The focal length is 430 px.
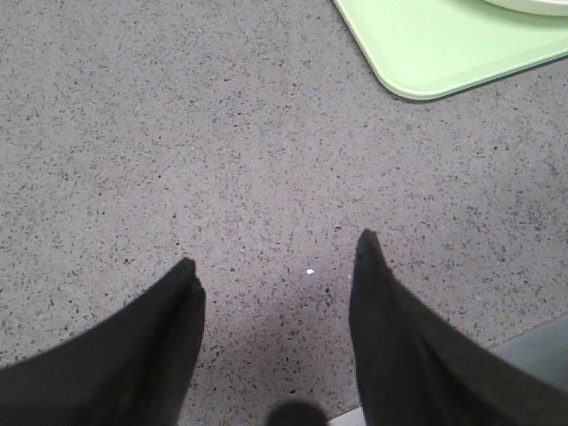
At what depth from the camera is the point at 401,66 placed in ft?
1.095

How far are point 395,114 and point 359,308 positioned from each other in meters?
0.226

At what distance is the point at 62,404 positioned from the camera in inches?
2.32

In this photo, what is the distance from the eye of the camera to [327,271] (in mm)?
268

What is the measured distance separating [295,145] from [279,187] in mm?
35

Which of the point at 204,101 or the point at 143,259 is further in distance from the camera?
the point at 204,101

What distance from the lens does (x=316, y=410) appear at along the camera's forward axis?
234mm

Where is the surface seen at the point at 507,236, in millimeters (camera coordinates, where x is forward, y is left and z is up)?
(273, -138, -27)

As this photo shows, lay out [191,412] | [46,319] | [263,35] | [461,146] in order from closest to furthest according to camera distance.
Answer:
1. [191,412]
2. [46,319]
3. [461,146]
4. [263,35]

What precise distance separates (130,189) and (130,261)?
2.03 inches

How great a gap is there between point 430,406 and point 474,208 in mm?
232

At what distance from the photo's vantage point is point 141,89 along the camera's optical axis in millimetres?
336

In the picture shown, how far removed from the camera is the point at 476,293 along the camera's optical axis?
0.258 m

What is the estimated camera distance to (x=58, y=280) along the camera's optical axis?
0.272 meters

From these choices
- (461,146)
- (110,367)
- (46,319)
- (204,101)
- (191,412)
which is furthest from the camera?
(204,101)

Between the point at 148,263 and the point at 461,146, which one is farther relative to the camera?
the point at 461,146

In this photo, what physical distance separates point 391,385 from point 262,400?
6.61 inches

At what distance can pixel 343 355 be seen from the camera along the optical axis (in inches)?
9.69

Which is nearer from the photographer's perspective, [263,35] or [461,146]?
[461,146]

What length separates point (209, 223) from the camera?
0.285 metres

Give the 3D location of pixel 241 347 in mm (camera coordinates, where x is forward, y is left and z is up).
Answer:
(251, 25, -88)

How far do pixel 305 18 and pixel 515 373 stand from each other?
34.1 cm

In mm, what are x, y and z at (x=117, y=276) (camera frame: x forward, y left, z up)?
(272, 104, -52)
